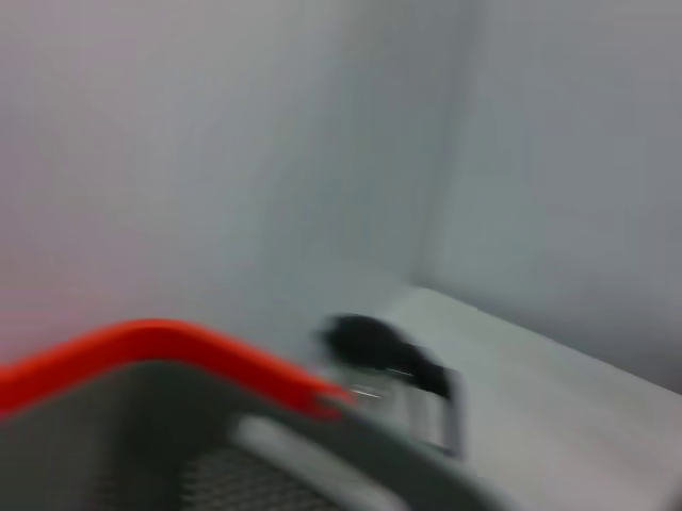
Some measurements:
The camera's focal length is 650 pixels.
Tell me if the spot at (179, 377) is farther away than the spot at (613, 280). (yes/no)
No
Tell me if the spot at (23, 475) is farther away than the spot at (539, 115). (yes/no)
No
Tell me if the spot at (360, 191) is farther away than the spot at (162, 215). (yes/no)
Yes
